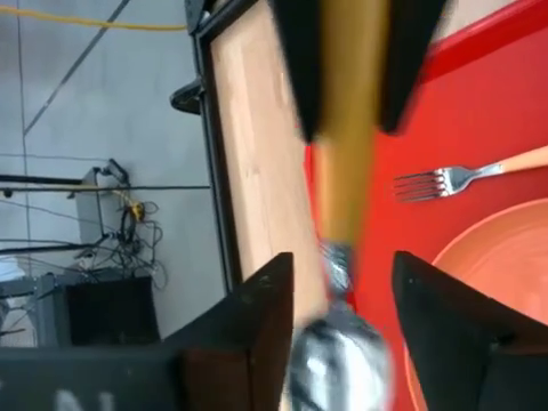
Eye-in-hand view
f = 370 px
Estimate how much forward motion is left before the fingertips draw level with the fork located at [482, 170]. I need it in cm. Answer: Approx. 18.6 cm.
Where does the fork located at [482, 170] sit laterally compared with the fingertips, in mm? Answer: 121 mm right or so.
